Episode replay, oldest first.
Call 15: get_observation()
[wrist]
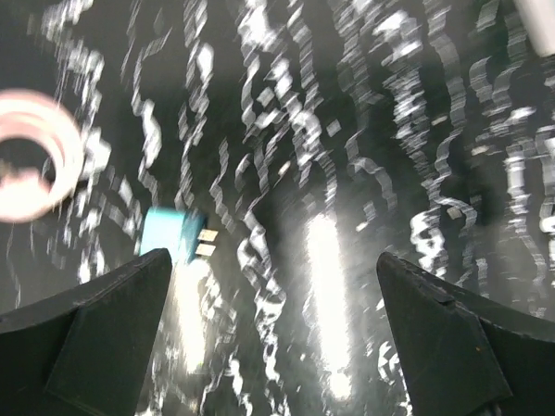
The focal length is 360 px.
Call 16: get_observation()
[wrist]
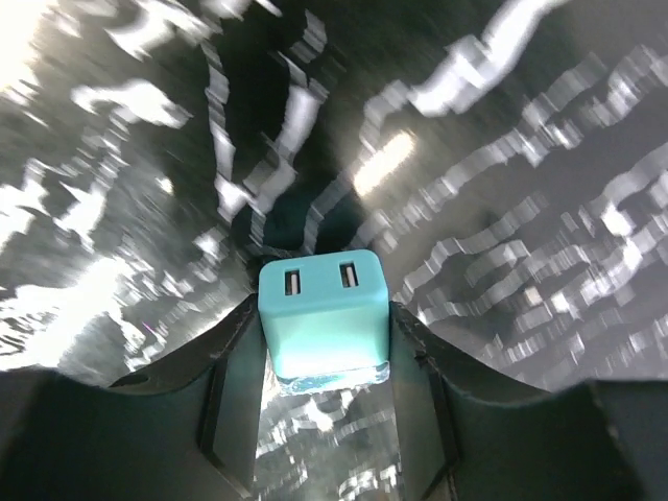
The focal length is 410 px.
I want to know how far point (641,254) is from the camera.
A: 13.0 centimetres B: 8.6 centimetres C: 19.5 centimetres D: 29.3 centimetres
C
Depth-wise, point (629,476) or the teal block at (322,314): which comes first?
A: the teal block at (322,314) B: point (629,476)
B
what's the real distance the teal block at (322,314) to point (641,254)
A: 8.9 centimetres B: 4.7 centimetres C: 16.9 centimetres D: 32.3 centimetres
C
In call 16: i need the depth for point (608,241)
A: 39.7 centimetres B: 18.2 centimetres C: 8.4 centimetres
B
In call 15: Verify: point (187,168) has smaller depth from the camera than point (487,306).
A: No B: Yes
A
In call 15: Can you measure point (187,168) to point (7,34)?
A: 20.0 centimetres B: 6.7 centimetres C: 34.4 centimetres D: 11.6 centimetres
A
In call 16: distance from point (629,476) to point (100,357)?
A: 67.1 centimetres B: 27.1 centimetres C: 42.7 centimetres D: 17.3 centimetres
D
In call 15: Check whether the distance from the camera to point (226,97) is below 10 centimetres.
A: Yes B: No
B
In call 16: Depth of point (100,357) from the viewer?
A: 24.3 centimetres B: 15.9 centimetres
B
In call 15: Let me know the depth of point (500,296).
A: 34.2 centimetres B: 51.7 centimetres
A
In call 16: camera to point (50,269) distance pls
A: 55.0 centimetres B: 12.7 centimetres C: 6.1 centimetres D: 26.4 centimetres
B
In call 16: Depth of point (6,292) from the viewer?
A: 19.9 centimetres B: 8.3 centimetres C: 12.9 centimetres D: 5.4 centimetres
C
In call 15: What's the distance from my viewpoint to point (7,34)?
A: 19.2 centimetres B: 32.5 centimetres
B
